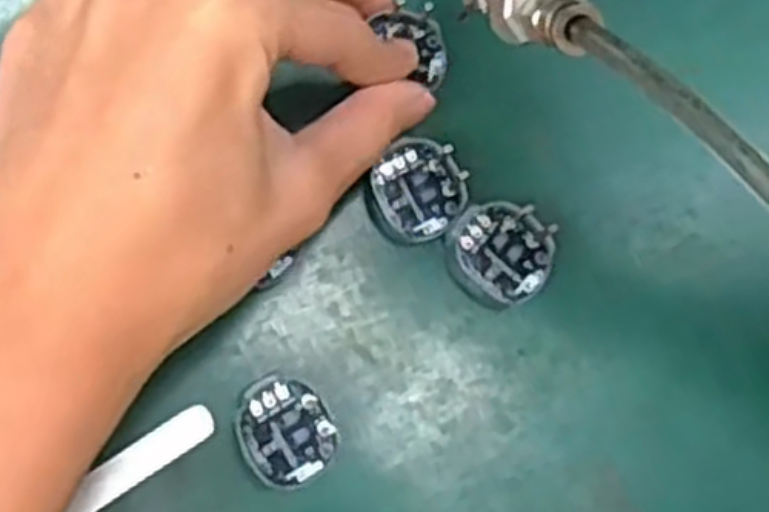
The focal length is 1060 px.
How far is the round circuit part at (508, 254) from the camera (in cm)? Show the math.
Endpoints: (445, 251), (556, 251)
True span ≈ 3.1 cm
Span in the image = 556 - 445 = 111 px
Depth = focal length × true span / span in the image = 1060 × 3.1 / 111 = 29.6 cm
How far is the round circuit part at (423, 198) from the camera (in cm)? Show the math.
Endpoints: (416, 136), (416, 246)
True span ≈ 3.1 cm
Span in the image = 246 - 136 = 110 px
Depth = focal length × true span / span in the image = 1060 × 3.1 / 110 = 29.9 cm
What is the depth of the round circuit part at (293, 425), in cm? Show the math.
Endpoints: (284, 377), (284, 489)
True span ≈ 3.0 cm
Span in the image = 489 - 377 = 112 px
Depth = focal length × true span / span in the image = 1060 × 3.0 / 112 = 28.4 cm
